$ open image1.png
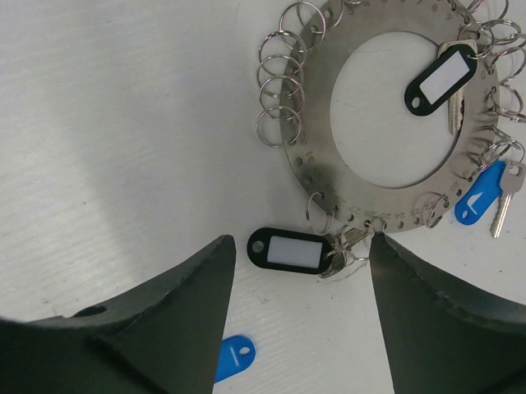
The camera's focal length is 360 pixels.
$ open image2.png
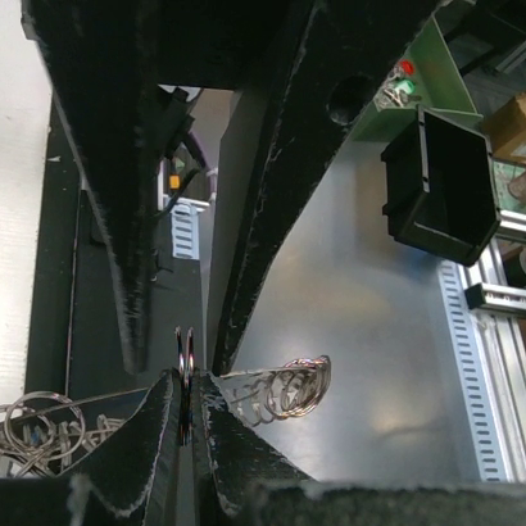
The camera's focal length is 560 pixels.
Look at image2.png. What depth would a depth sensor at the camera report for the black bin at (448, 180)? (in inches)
30.4 inches

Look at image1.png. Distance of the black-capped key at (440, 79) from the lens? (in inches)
8.0 inches

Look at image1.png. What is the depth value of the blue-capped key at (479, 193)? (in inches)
9.0 inches

